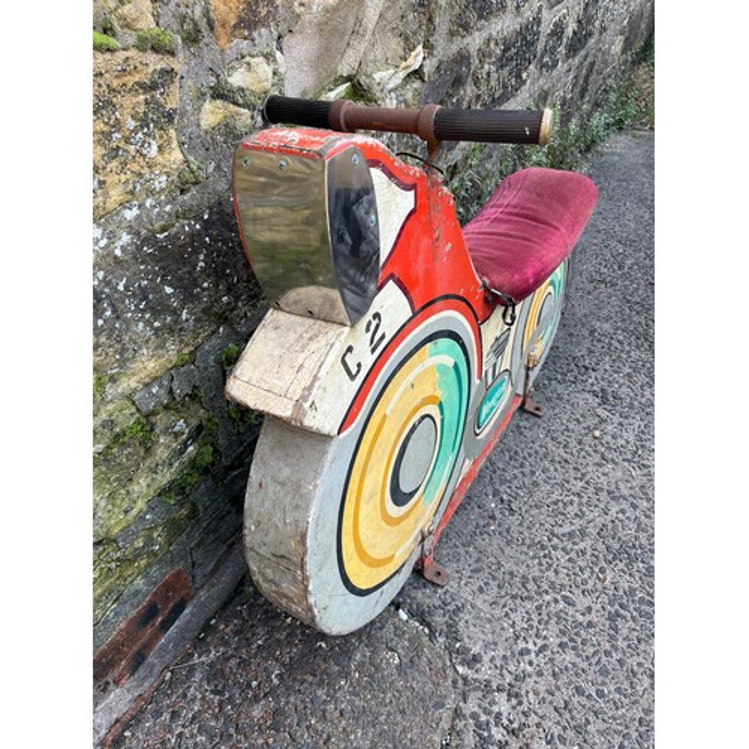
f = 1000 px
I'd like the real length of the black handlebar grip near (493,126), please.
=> Roughly 0.5ft
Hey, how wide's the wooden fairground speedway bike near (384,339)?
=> Roughly 1.1ft
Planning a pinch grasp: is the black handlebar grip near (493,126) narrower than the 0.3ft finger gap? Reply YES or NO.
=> YES
